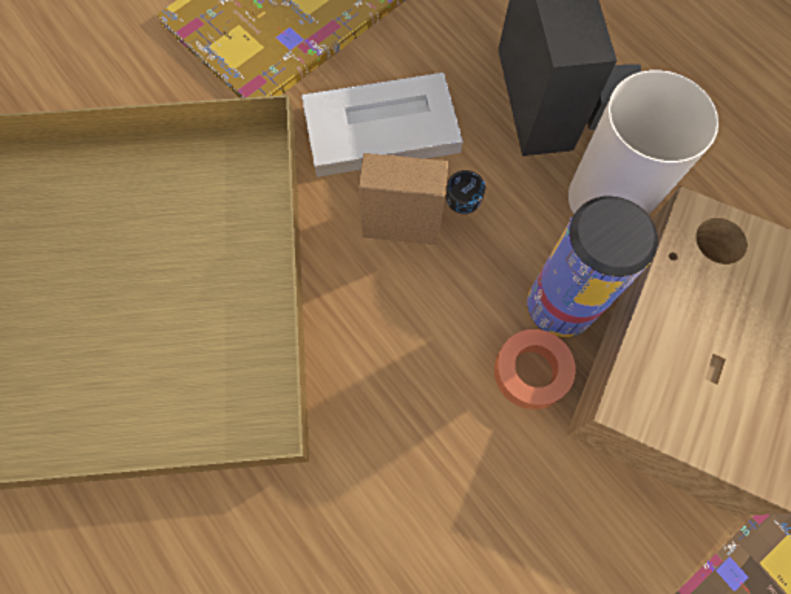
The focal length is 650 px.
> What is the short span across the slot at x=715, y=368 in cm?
1
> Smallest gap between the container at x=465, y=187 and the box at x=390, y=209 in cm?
1
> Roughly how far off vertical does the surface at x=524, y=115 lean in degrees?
0
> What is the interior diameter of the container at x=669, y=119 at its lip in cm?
7
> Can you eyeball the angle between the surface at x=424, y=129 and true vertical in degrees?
90
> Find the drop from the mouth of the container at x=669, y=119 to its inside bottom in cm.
11
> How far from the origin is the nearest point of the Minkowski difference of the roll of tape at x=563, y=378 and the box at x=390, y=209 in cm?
10
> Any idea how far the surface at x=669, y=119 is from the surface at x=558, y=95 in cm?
8
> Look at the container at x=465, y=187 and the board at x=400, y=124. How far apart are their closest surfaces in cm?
3
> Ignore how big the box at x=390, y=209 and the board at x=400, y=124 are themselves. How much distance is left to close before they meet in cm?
4
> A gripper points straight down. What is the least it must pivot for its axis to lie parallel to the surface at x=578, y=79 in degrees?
0
